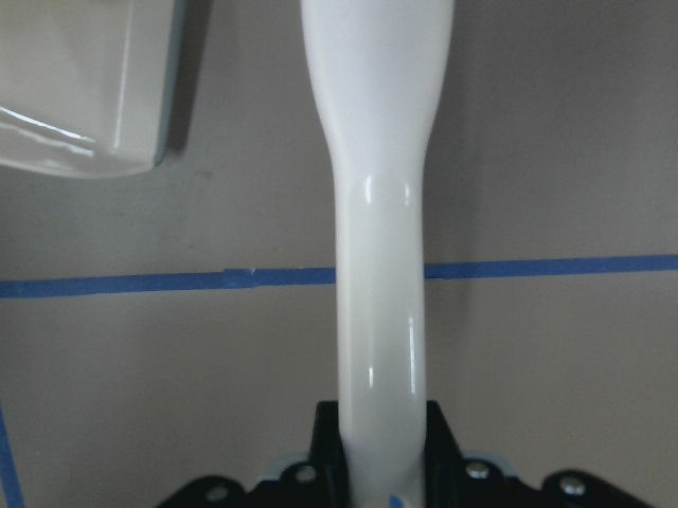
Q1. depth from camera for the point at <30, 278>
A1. 262 mm.

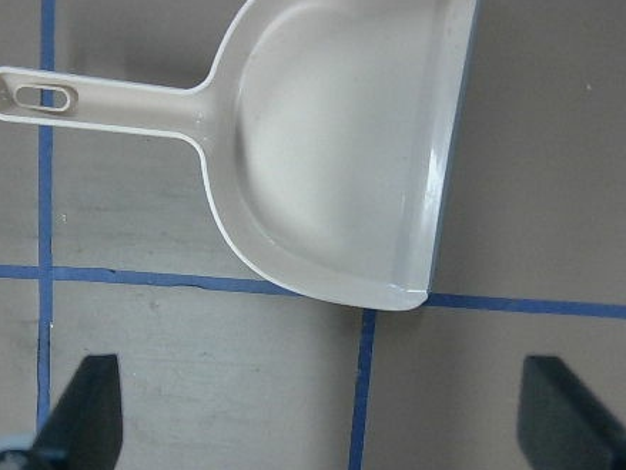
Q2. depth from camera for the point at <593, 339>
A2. 485 mm.

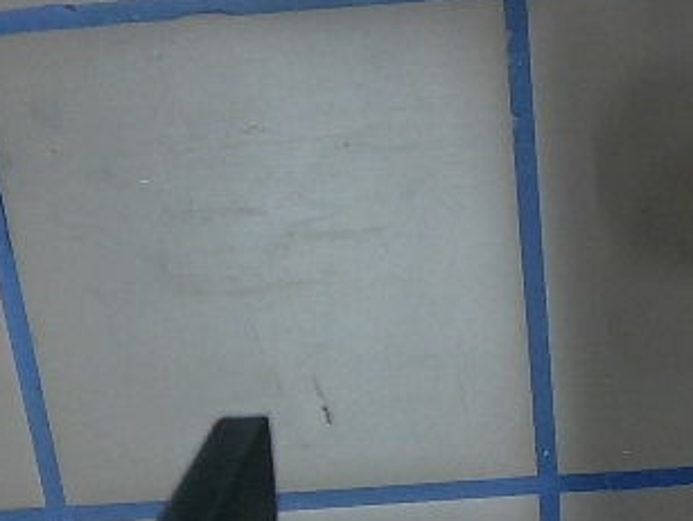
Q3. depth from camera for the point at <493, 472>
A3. 484 mm.

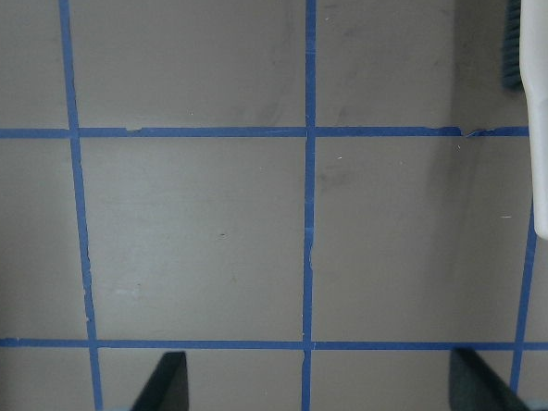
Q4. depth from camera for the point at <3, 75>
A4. 441 mm.

